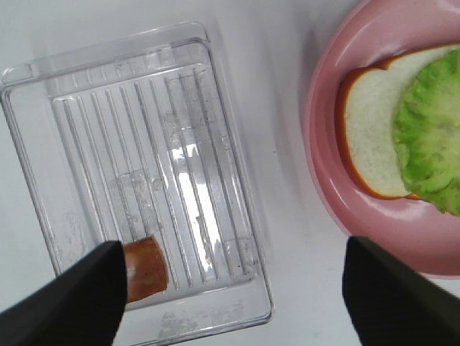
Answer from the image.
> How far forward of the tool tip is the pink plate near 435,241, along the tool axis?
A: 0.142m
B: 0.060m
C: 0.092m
A: 0.142m
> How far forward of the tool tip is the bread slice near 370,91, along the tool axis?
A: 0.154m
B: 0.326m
A: 0.154m
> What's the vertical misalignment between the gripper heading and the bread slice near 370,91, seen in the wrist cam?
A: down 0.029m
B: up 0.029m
B: up 0.029m
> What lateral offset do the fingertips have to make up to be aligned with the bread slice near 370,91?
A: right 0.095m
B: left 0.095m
A: right 0.095m
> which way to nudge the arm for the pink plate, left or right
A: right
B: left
A: right
